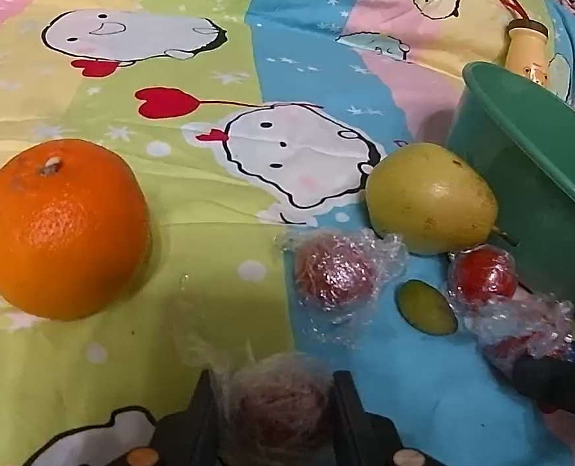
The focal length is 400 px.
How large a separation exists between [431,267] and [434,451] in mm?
96

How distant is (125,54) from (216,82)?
8.0 cm

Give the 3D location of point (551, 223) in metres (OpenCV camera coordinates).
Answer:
(0.134, -0.009, 0.173)

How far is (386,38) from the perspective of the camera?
47.4cm

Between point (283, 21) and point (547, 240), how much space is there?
1.293ft

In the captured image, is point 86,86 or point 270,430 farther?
point 86,86

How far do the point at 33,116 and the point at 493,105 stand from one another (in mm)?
257

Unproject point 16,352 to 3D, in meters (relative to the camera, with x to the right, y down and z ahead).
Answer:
(-0.092, 0.038, 0.109)

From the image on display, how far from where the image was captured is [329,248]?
6.05 inches

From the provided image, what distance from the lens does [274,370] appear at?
0.106m

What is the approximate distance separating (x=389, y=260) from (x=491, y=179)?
9.4 cm

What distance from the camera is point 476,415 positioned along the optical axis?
0.140 metres

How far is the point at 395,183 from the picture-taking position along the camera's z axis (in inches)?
7.11

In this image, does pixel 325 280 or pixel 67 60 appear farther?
pixel 67 60

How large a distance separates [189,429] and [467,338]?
138mm

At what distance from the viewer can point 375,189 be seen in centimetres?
18.9

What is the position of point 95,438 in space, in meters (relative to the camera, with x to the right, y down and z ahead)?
(-0.058, 0.060, 0.100)

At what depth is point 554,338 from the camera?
0.128 meters

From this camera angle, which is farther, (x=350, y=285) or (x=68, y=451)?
(x=350, y=285)

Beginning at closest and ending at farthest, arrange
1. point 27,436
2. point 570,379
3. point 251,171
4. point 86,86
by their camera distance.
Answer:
point 27,436, point 570,379, point 251,171, point 86,86

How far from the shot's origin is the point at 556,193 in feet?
0.540

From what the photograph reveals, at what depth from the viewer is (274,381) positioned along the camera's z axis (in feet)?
0.335

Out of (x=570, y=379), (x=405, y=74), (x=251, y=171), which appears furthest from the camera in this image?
(x=405, y=74)
